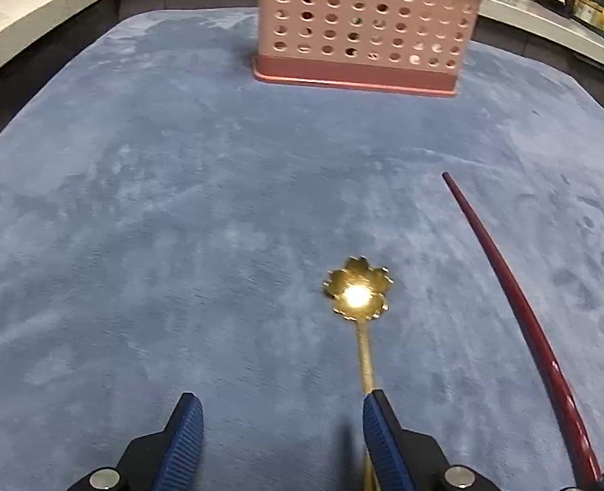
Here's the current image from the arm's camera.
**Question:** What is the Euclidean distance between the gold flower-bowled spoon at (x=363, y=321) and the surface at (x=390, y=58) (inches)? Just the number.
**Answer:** 10

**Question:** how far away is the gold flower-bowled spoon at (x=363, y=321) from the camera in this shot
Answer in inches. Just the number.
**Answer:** 7

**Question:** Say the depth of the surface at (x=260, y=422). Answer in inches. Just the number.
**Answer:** 5

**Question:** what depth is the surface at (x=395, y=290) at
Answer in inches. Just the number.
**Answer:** 7

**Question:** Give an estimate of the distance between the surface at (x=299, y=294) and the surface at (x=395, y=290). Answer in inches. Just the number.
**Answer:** 2

